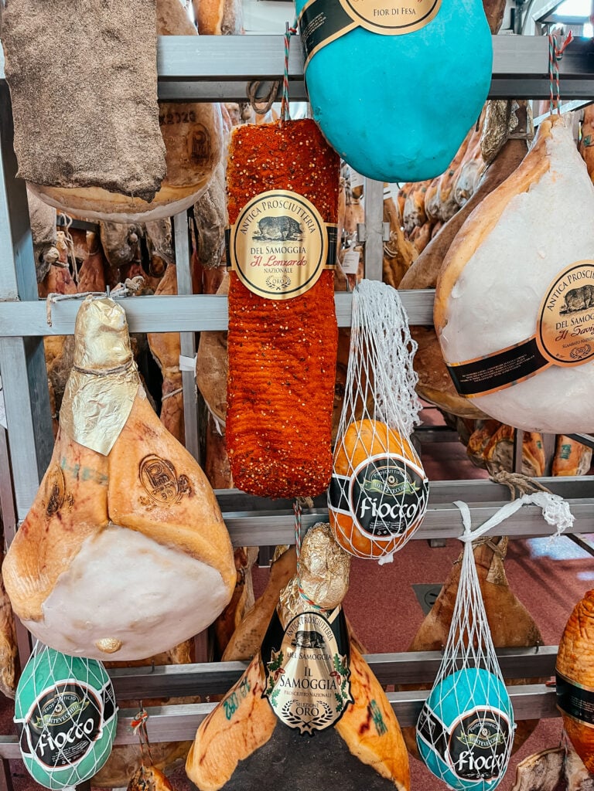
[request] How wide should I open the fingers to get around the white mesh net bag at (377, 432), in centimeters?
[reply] roughly 11.2 centimeters
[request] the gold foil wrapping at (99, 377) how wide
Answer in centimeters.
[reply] That'd be about 10.0 centimeters.
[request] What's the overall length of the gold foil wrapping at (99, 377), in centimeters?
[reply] That's around 22.3 centimeters.
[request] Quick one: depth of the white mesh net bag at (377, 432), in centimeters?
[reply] About 122.7 centimeters.
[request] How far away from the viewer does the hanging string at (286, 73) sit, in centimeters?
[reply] Maybe 113.3 centimeters.
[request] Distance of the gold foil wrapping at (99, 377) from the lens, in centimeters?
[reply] About 118.6 centimeters.
